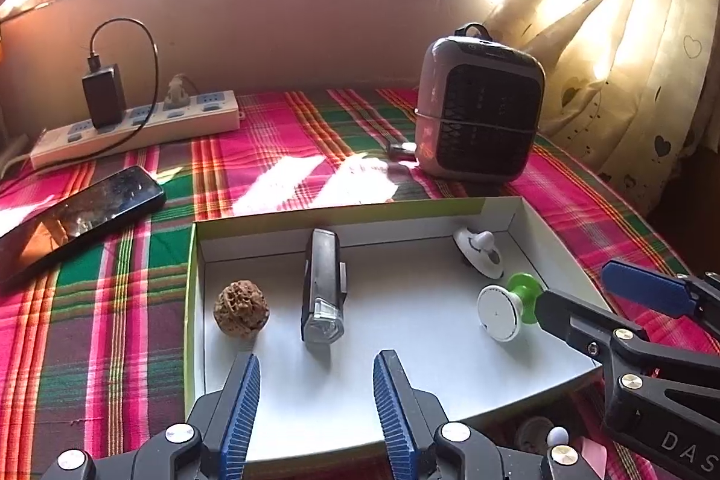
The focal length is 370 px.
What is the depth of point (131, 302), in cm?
21.2
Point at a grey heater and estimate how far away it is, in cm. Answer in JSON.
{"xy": [478, 119], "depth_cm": 27.2}
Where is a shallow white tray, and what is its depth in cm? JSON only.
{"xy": [436, 360], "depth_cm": 19.1}
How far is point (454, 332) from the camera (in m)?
0.204
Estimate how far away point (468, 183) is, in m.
0.316
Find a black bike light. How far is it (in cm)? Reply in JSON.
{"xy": [323, 291], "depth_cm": 18.9}
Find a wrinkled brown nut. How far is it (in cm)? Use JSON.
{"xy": [241, 310], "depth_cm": 18.0}
